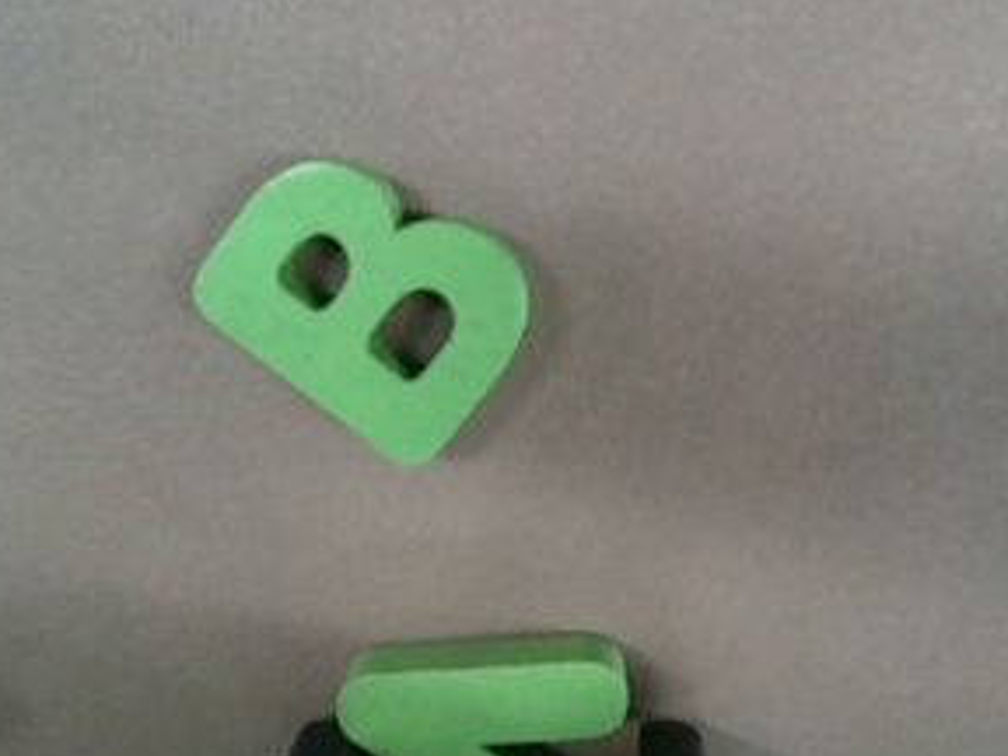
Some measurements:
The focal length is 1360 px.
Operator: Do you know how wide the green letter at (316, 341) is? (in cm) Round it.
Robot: 2 cm
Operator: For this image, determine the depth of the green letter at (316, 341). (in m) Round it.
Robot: 0.14 m
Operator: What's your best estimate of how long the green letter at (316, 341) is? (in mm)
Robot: 31 mm
